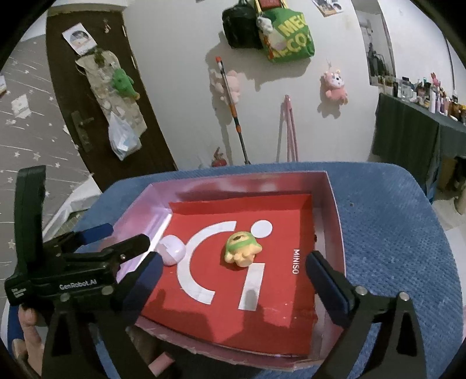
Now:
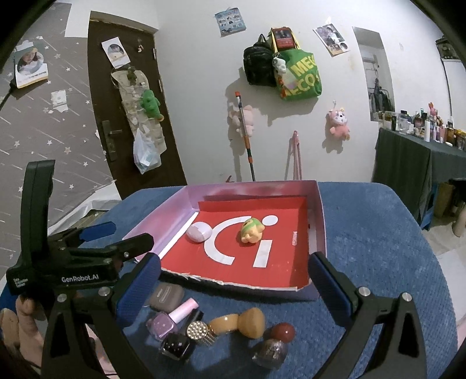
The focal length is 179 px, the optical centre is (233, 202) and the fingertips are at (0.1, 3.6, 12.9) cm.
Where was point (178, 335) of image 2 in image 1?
out of view
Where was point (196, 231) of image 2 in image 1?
[164, 251]
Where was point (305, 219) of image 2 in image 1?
[310, 228]
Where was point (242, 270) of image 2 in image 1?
[224, 315]
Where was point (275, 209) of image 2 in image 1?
[269, 210]
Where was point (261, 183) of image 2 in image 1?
[250, 175]
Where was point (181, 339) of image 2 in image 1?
out of view
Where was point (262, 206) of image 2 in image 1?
[252, 207]
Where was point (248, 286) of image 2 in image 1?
[228, 360]
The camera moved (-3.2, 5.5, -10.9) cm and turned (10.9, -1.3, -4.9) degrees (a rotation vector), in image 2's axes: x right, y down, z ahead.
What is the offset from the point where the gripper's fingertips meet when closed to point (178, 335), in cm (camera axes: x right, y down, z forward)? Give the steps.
Same point in image 1: out of view, so can't triangulate
Depth by eye: about 16.1 cm
Right of the camera: about -6.6 cm
Down from the camera: about 15.8 cm
Offset = (right, down, depth) - fingertips = (-6.6, 15.8, 16.1) - (0.1, 3.6, 12.9) = (-6.7, 12.2, 3.2) cm
Would closing now pinch that exact spot? no
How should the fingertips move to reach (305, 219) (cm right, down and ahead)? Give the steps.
Same point in image 1: (310, 228)
Lens distortion: small
Corrected for the turn = (310, 228) rotated by (-10.9, 1.3, 4.9) degrees = (315, 272)
Shift in y = 272 - 219 = 53 px
Pixels from centre = 272 - 202 = 70 px
Depth = (focal length * move down - pixels from centre * move ahead) / shift = (179 * 5.5 - 70 * (-10.9)) / 53 = (984.5 - (-763)) / 53 = 1747.5 / 53 = 33.0 cm
Right of the camera: about 14.1 cm
Down from the camera: about 3.4 cm
Offset = (right, down, depth) - fingertips = (14.1, 3.4, 33.0) - (0.1, 3.6, 12.9) = (14.0, -0.2, 20.1) cm
Would closing now pinch that exact spot? no
